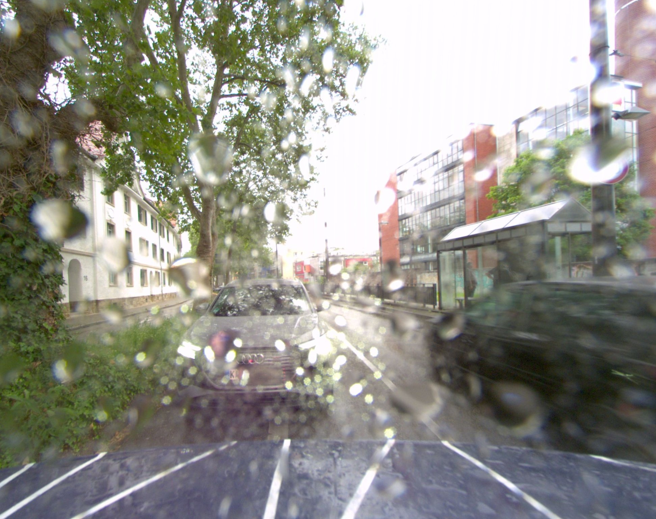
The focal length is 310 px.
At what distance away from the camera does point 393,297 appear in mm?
16281

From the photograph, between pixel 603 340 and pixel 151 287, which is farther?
pixel 151 287

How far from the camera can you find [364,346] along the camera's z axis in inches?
309

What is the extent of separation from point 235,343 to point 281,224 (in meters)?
15.7

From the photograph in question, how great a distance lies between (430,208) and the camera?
4210cm

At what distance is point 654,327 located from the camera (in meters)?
2.73

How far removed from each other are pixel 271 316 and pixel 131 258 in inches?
949

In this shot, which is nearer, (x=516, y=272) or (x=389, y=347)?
(x=389, y=347)

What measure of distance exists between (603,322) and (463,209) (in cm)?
3754

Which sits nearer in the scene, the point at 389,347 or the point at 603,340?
the point at 603,340

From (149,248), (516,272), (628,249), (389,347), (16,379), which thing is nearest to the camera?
(16,379)

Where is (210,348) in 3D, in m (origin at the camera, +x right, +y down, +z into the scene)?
(-1.31, 0.97, 3.16)

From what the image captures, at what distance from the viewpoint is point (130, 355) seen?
508cm

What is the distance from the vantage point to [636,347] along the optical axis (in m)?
2.59

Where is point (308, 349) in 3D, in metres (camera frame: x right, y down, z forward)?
(-0.24, 0.97, 3.25)

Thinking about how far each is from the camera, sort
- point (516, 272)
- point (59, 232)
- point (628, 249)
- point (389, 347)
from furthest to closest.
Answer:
point (628, 249) → point (516, 272) → point (389, 347) → point (59, 232)

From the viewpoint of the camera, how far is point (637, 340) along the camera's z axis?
107 inches

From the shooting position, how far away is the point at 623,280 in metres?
15.4

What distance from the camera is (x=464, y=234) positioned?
467 inches

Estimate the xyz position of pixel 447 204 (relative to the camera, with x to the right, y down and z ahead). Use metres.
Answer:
(13.89, -6.38, 39.97)

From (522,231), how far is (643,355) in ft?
23.5

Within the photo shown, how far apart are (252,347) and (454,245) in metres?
9.93

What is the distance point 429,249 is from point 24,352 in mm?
42887
